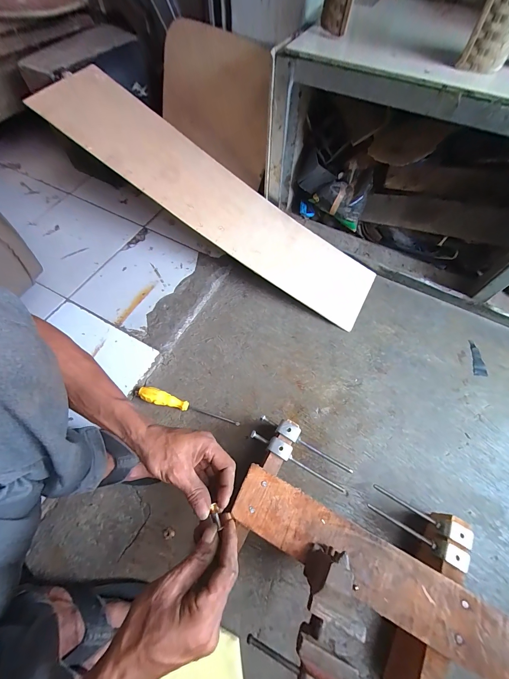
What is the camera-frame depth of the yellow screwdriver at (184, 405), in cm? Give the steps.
Edges: (135, 393), (239, 423)
Real size across the view ≈ 23.0 cm
Size in the image = sqrt((239 - 135)^2 + (423 - 393)^2) = 108 px
Focal length ≈ 270 px
Depth = focal length * real size / size in the image = 270 * 23.0 / 108 = 57.5 cm
